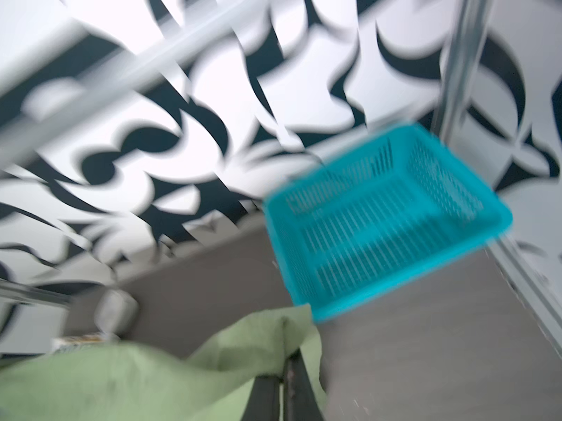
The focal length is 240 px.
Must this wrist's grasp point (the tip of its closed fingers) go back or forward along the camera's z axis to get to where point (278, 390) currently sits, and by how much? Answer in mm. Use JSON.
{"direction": "back", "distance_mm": 28}

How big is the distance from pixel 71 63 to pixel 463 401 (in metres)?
0.722

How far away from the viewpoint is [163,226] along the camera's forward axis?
2.062ft

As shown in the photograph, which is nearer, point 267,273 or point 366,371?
point 366,371

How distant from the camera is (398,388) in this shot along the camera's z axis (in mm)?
380

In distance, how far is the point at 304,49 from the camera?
36.2 centimetres

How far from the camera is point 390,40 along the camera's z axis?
36.9 centimetres

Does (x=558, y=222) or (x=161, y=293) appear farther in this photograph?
(x=161, y=293)

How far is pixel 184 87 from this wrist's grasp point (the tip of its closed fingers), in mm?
400

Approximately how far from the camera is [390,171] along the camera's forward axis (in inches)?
21.62

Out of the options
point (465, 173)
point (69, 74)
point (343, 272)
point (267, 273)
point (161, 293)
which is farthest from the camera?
point (161, 293)

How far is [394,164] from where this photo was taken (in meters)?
0.537

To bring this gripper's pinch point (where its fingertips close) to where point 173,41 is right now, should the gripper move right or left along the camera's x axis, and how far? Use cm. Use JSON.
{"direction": "left", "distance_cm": 14.8}

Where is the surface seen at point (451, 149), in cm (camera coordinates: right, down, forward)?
(37.4, -12.6, 51.1)

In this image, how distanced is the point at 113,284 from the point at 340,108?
2.774 ft

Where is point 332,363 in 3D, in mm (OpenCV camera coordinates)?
(95, 264, 432)

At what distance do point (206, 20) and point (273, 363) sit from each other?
0.382 metres

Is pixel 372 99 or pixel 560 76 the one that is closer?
pixel 560 76

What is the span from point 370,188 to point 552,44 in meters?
0.337

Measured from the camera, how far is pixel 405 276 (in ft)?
1.203

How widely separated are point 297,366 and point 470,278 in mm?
479

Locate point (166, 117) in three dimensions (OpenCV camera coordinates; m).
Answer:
(-0.199, -0.151, 0.413)

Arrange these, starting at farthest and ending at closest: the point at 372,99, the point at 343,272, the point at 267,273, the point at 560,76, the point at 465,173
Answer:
1. the point at 267,273
2. the point at 343,272
3. the point at 372,99
4. the point at 465,173
5. the point at 560,76

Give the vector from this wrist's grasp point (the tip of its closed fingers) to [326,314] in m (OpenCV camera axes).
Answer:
(0.073, 0.107, 0.285)

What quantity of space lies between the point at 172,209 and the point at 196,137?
214 mm

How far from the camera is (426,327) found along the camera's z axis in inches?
15.83

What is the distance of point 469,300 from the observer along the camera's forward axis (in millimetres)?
398
